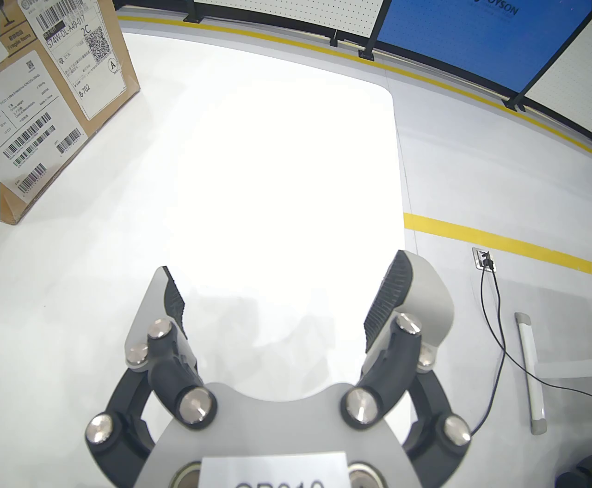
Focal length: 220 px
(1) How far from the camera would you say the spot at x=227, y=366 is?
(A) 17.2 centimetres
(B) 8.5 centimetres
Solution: (A) 17.2 centimetres
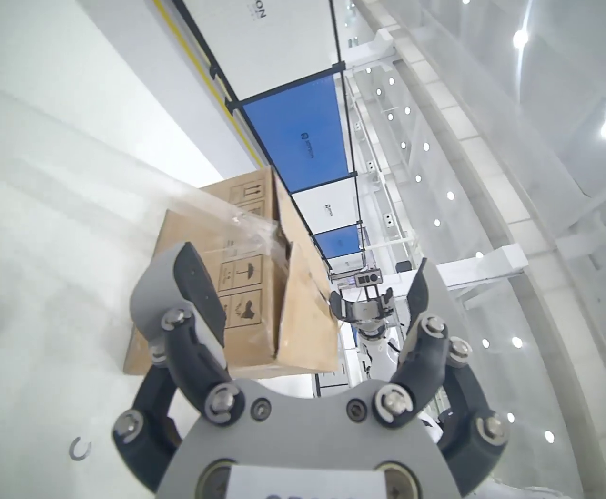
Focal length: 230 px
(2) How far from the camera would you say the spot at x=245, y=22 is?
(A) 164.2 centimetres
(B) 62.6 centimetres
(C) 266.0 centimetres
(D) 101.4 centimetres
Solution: (A) 164.2 centimetres
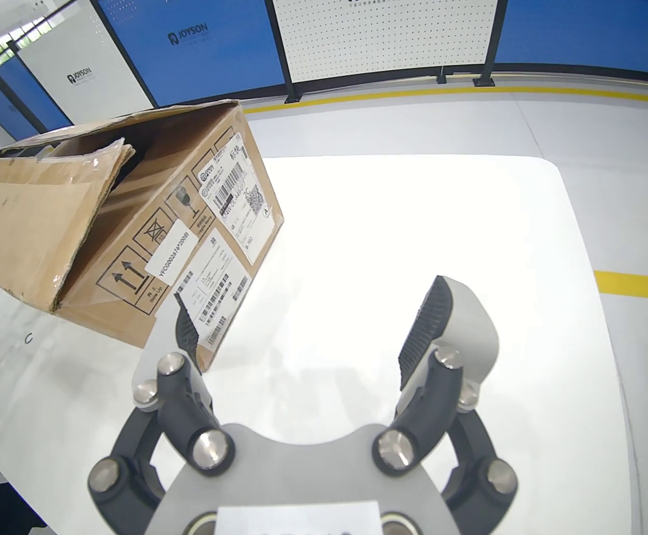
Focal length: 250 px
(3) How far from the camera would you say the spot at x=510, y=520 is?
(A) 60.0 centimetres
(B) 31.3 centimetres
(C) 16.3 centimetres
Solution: (C) 16.3 centimetres
